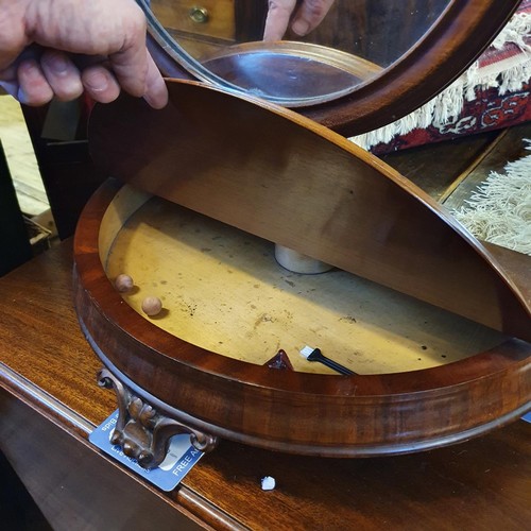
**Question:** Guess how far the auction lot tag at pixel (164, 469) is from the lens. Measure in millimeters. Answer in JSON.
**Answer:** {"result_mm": 716}

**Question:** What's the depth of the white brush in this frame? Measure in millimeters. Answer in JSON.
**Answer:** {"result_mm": 688}

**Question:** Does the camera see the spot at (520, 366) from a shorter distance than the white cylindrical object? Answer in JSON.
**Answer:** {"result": true}

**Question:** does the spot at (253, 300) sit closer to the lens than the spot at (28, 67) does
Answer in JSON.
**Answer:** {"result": false}

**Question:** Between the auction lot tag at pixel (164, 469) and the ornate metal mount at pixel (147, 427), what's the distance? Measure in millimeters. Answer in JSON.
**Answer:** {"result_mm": 43}

